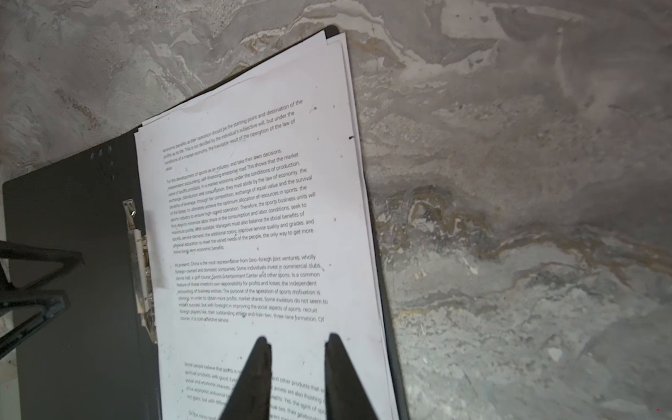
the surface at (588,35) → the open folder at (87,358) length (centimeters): 49.2
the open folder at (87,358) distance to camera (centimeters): 29.3
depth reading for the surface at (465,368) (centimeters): 16.6
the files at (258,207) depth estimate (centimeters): 20.3
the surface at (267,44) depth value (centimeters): 19.8
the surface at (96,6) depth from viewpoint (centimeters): 27.1
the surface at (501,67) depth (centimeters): 15.2
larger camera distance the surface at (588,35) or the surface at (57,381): surface at (57,381)
